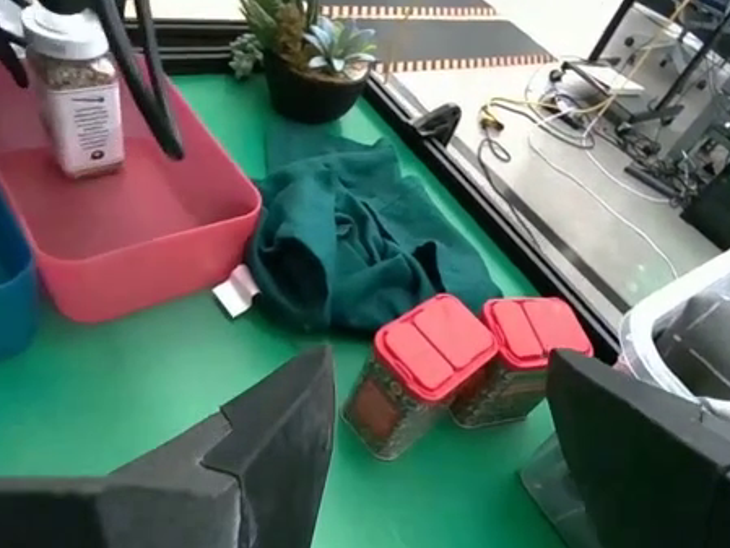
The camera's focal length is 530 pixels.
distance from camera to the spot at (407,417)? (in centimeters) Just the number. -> 27.9
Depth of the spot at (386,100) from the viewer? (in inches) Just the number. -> 22.6
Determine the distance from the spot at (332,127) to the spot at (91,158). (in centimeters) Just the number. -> 22.7
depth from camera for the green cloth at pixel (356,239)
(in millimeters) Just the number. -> 384
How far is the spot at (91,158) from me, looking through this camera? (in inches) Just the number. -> 15.2
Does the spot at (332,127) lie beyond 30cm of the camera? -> yes
